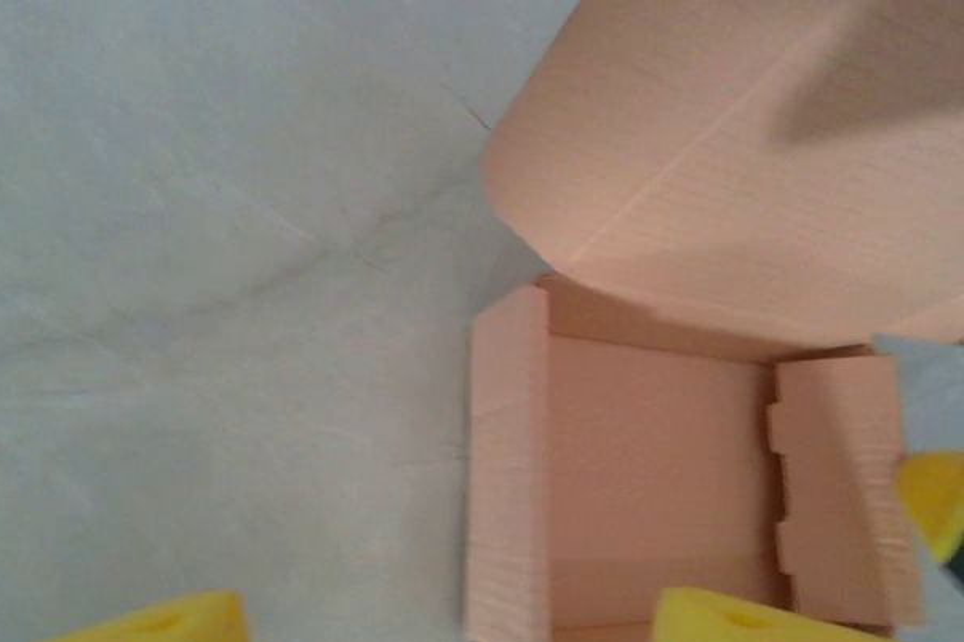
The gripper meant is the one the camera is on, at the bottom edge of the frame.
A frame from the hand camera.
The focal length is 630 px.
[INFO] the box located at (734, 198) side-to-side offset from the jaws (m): 0.066 right
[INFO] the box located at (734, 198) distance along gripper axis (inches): 3.1
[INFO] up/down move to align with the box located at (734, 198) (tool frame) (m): 0.048 up
